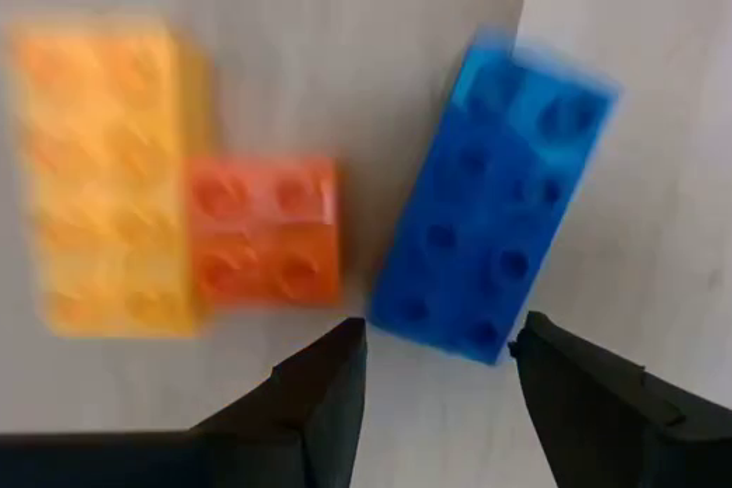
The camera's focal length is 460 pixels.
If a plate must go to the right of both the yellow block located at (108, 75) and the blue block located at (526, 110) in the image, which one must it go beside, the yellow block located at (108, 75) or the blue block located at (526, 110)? the blue block
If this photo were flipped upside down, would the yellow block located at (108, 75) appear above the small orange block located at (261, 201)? no
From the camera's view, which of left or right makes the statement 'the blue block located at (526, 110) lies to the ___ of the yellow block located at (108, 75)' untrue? left
